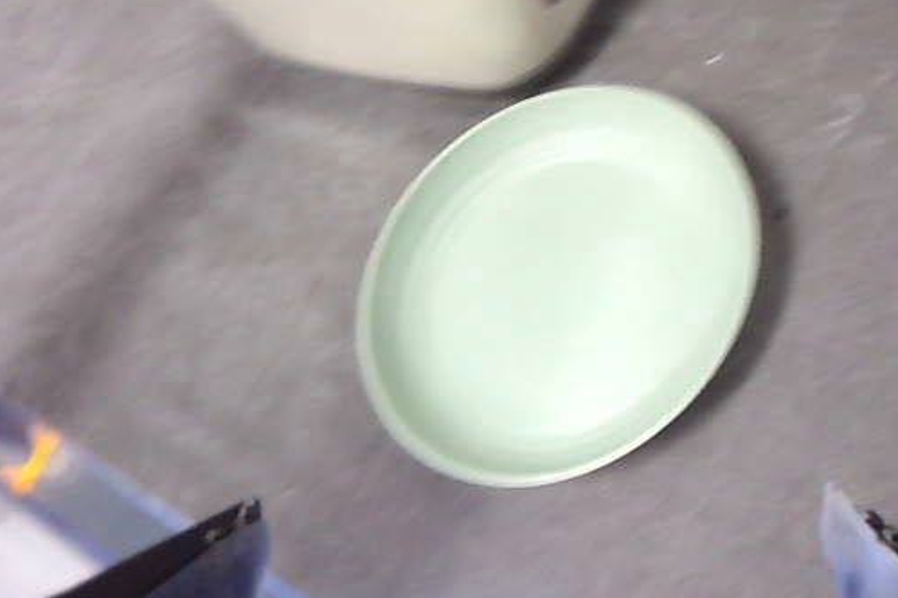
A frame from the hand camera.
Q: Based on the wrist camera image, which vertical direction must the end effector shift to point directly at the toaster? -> Up
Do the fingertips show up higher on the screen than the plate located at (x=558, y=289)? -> No
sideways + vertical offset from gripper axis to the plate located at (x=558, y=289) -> Right 0.003 meters / down 0.035 meters
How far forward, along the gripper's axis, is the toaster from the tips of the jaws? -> 0.312 meters
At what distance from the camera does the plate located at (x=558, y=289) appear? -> 0.393 meters
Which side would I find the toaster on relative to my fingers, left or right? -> Left
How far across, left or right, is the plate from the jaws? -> Right 0.003 meters
